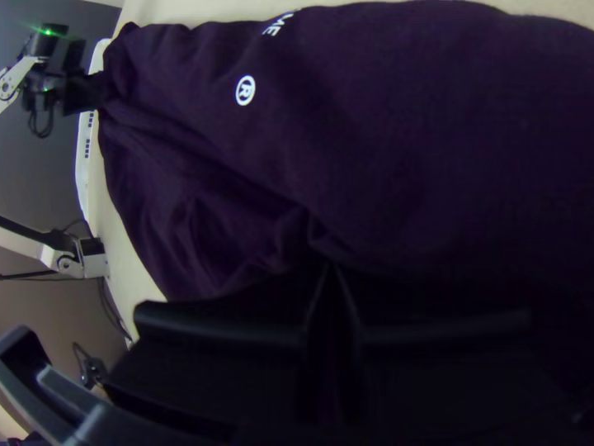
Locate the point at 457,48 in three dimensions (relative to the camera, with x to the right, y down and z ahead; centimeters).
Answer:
(4.6, -5.1, 6.2)

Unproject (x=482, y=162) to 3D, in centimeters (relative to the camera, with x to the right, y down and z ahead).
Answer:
(5.1, -1.6, 6.5)

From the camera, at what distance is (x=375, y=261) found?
0.087 meters

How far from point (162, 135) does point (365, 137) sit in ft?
0.568

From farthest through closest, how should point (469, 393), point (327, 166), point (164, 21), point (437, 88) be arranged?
point (164, 21) > point (327, 166) > point (437, 88) > point (469, 393)

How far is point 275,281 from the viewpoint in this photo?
0.076 metres

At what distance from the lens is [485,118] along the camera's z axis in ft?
0.202

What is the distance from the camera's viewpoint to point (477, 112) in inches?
2.46

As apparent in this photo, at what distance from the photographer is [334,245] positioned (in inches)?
3.68

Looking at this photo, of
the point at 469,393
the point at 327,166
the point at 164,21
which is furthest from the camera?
the point at 164,21

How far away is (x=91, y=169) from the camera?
1.883 ft

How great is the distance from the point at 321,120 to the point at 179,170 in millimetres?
124

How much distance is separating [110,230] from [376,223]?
1.599 feet

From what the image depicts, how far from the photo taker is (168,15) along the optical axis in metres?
0.221

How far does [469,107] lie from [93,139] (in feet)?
2.444

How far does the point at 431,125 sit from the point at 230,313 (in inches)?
2.75

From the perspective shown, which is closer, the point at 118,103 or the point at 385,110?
the point at 385,110

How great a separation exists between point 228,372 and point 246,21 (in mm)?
171

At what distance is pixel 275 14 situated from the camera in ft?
0.404

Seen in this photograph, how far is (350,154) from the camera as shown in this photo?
84 millimetres

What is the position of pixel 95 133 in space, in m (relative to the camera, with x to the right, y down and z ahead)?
(-0.486, -0.188, 0.519)

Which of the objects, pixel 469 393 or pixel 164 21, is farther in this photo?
pixel 164 21
